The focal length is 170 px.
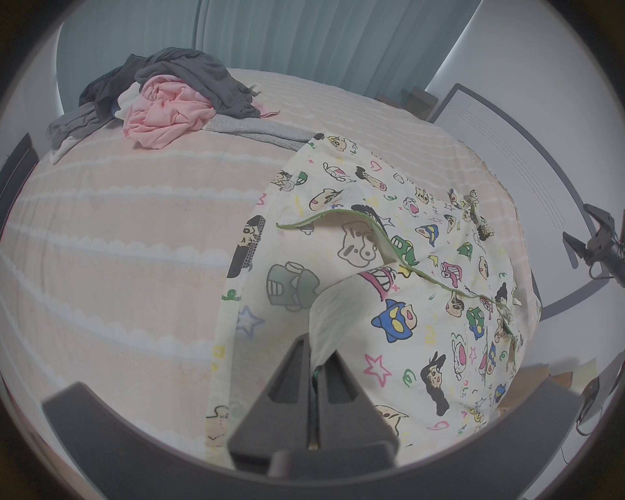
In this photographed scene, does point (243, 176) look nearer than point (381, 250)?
No

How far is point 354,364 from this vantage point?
0.372ft

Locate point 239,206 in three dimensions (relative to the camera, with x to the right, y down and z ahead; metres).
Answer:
(-0.078, -0.046, 0.170)

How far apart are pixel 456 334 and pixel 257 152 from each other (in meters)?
0.375

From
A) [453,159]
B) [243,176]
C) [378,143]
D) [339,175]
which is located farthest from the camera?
[453,159]

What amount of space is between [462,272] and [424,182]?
251 mm

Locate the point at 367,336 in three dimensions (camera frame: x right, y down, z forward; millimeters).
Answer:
(46, 72, 127)

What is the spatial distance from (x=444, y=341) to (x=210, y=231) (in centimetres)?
27.8

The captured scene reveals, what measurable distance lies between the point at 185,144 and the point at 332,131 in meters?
0.296

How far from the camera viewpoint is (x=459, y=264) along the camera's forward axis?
217 millimetres

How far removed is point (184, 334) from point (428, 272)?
0.255 meters

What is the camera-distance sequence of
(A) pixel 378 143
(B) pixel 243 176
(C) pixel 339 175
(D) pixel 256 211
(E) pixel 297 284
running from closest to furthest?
(E) pixel 297 284
(D) pixel 256 211
(B) pixel 243 176
(C) pixel 339 175
(A) pixel 378 143

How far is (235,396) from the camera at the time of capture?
0.301ft

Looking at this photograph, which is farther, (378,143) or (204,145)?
(378,143)

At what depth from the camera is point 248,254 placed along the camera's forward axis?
0.147m

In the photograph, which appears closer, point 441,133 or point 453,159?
point 453,159

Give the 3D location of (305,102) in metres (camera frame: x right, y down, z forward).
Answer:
(-0.019, -0.454, 0.414)

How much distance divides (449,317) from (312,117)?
1.581ft

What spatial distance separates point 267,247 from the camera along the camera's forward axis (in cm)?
15.6

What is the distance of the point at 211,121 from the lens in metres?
0.227

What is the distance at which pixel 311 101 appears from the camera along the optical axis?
0.436 m

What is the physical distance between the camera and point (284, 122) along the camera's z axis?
299mm

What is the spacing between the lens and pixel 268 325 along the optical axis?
0.410 ft
